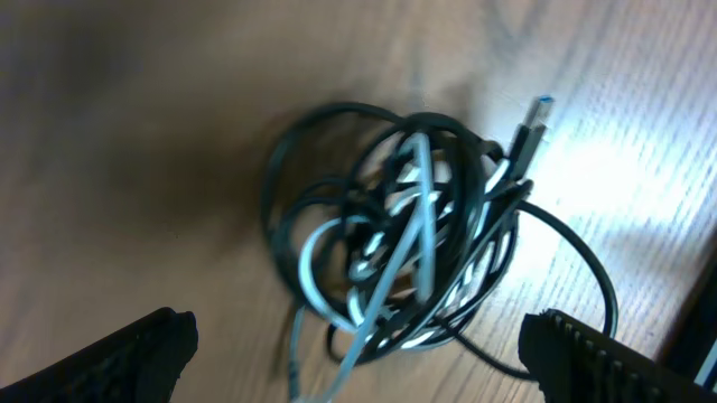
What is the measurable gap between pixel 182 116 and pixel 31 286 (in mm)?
142

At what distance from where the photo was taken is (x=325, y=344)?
8.87 inches

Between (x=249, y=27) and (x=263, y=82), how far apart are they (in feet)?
0.092

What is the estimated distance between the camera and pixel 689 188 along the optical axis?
204mm

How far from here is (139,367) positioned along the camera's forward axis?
7.9 centimetres

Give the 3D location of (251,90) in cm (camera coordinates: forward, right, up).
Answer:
(19.4, -5.8, 6.0)

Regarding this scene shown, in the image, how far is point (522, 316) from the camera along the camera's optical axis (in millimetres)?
221

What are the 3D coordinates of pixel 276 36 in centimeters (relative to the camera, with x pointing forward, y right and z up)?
(18.8, -4.4, 8.6)

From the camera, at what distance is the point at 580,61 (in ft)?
0.623

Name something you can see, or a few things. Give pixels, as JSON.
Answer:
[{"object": "plug", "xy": [538, 121]}, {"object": "cables", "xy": [392, 236]}]

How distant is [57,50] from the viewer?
0.621ft

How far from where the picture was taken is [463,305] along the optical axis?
0.200m

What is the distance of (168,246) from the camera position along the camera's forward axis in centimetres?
21.2

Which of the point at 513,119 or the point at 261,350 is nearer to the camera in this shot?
the point at 513,119

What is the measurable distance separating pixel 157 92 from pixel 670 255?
0.307 metres

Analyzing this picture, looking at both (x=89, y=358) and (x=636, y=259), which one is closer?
(x=89, y=358)

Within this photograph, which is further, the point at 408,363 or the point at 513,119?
the point at 408,363

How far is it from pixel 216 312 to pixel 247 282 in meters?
0.028
